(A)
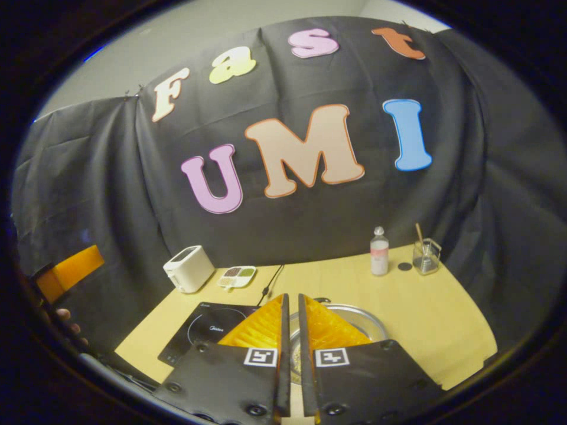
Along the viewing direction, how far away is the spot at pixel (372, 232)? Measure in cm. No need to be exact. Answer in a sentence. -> The camera is separated from the spot at pixel (372, 232) by 71 centimeters.
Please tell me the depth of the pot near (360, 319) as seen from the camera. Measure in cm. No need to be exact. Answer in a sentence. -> The z-distance from the camera to the pot near (360, 319) is 36 centimeters.
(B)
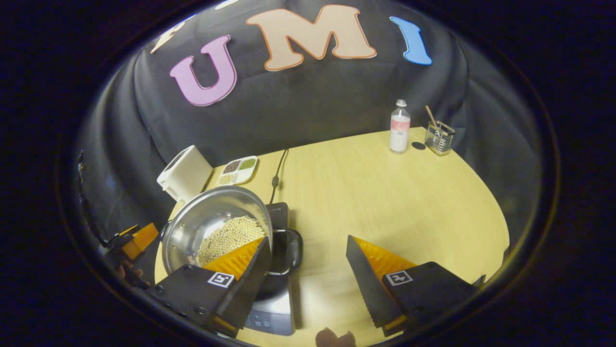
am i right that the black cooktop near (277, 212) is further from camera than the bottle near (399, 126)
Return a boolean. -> False
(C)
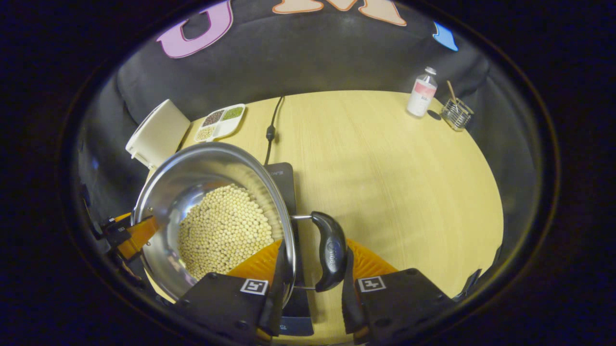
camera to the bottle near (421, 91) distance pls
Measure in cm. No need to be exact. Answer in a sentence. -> The camera's distance to the bottle near (421, 91) comes out to 27 centimeters.
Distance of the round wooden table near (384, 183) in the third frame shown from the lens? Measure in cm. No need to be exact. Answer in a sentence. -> The camera is separated from the round wooden table near (384, 183) in the third frame shown by 27 centimeters.
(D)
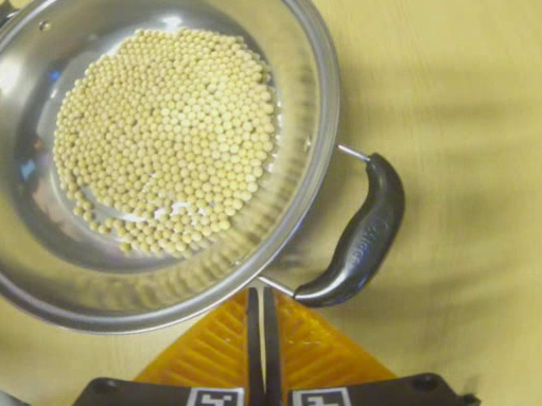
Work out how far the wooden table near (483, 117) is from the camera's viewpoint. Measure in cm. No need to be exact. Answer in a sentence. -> The z-distance from the camera to the wooden table near (483, 117) is 22 centimeters.
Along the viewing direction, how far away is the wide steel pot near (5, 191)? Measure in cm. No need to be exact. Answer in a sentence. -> The wide steel pot near (5, 191) is at a depth of 21 centimeters.
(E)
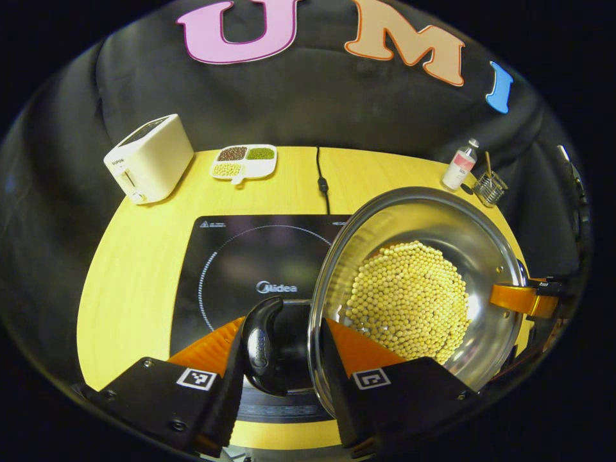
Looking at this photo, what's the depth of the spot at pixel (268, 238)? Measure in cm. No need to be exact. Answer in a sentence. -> In camera coordinates, the spot at pixel (268, 238) has a depth of 28 centimeters.
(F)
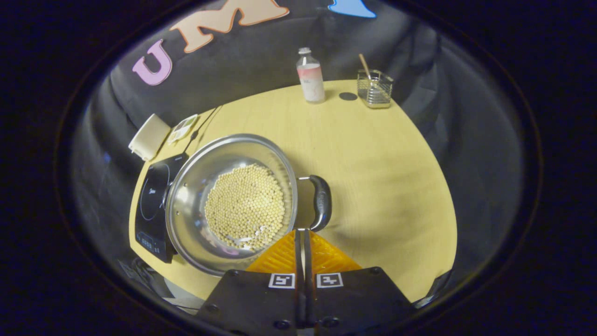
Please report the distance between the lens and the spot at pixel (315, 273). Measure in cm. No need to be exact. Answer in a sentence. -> The depth of the spot at pixel (315, 273) is 7 centimeters.
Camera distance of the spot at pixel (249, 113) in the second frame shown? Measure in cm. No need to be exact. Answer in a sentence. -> The spot at pixel (249, 113) in the second frame shown has a depth from the camera of 45 centimeters.
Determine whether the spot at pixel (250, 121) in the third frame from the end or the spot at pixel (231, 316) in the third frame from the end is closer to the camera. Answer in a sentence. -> Comparing the spot at pixel (250, 121) in the third frame from the end with the spot at pixel (231, 316) in the third frame from the end, the nearer to the camera is the spot at pixel (231, 316) in the third frame from the end.
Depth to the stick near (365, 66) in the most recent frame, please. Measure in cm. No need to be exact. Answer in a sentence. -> From the lens, the stick near (365, 66) in the most recent frame is about 29 centimeters away.
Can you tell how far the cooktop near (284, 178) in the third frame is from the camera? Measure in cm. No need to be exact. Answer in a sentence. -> The camera's distance to the cooktop near (284, 178) in the third frame comes out to 23 centimeters.
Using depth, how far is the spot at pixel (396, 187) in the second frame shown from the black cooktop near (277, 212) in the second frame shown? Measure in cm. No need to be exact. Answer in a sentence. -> Taking depth into account, the spot at pixel (396, 187) in the second frame shown and the black cooktop near (277, 212) in the second frame shown are 29 centimeters apart.
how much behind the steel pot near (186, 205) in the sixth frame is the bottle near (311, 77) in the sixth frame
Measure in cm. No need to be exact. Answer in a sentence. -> Relative to the steel pot near (186, 205) in the sixth frame, the bottle near (311, 77) in the sixth frame is further back by 6 centimeters.
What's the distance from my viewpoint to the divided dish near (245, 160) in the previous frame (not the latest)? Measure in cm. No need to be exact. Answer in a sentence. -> From where the picture was taken, the divided dish near (245, 160) in the previous frame (not the latest) is about 45 centimeters away.
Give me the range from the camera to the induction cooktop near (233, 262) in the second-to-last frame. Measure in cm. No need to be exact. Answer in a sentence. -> From the lens, the induction cooktop near (233, 262) in the second-to-last frame is about 25 centimeters away.
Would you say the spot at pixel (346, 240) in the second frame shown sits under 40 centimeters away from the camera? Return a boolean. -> True
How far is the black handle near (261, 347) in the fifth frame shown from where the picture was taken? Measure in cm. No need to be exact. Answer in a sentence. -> The distance between the lens and the black handle near (261, 347) in the fifth frame shown is 10 centimeters.
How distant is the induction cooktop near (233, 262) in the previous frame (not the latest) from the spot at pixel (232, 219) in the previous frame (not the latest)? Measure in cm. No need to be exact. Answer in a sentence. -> A string stretched from the spot at pixel (232, 219) in the previous frame (not the latest) to the induction cooktop near (233, 262) in the previous frame (not the latest) would measure 8 centimeters.
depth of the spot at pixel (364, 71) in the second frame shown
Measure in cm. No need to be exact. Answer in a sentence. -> The z-distance from the camera to the spot at pixel (364, 71) in the second frame shown is 37 centimeters.
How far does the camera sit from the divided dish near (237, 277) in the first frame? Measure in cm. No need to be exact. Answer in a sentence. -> The estimated depth of the divided dish near (237, 277) in the first frame from the camera is 74 centimeters.
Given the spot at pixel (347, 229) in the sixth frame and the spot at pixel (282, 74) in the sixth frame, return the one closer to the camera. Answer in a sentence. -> Of the spot at pixel (282, 74) in the sixth frame and the spot at pixel (347, 229) in the sixth frame, the one nearer the lens is the spot at pixel (347, 229) in the sixth frame.
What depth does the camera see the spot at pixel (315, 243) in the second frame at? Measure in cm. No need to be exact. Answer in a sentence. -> The range from the camera to the spot at pixel (315, 243) in the second frame is 27 centimeters.
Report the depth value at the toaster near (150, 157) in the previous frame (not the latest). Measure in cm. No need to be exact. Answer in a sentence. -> Along the camera's viewing axis, the toaster near (150, 157) in the previous frame (not the latest) is 28 centimeters out.
